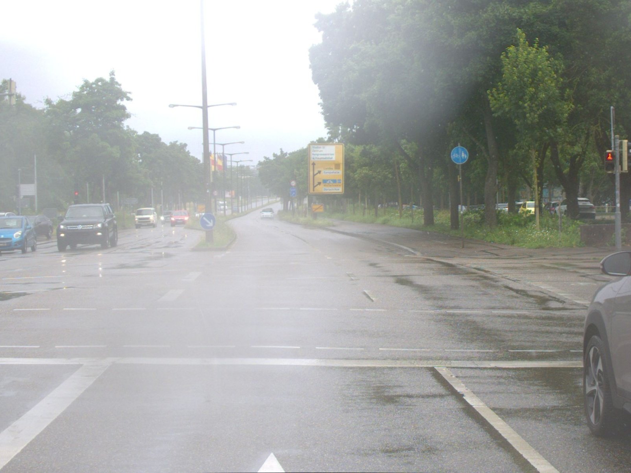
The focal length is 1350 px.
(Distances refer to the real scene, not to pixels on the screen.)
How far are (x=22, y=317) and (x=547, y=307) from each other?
813 cm

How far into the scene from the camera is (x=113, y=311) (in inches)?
758

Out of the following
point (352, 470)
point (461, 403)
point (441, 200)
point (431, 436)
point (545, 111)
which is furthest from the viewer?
point (441, 200)

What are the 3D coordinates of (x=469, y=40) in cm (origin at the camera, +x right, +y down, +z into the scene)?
(585, -743, 5146)

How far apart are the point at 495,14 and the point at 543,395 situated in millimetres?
41645

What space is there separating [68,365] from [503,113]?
43.6 meters

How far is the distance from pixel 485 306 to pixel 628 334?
1220 cm

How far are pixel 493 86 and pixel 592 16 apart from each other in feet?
15.1

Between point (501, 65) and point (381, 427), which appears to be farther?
point (501, 65)

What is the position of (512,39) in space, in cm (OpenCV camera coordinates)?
(746, -742, 5123)

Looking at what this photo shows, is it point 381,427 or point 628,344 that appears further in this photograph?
point 381,427

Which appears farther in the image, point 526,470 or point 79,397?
point 79,397

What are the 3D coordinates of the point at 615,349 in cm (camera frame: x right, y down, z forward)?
(196, 73, 885)

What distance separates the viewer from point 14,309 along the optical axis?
65.2 ft

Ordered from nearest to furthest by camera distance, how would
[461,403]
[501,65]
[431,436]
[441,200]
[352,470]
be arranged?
1. [352,470]
2. [431,436]
3. [461,403]
4. [501,65]
5. [441,200]

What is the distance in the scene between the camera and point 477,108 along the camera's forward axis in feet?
188

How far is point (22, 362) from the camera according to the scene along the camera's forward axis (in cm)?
1330

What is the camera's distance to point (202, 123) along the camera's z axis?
47514 millimetres

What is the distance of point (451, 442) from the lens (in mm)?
8867

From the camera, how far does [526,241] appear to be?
153 ft

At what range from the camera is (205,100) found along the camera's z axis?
47223 mm

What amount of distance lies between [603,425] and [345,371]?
4055 mm

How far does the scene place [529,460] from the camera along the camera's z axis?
8.37m
